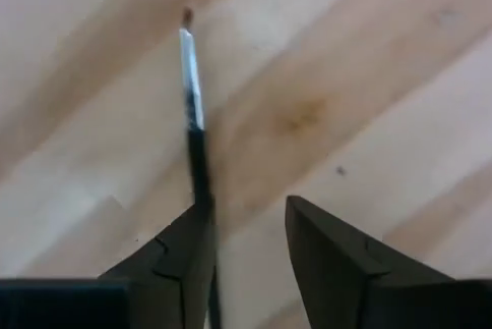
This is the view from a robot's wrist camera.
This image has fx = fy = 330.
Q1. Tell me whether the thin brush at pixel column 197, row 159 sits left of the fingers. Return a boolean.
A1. True

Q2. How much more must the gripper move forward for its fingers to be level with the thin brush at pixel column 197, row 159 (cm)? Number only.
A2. 1.2

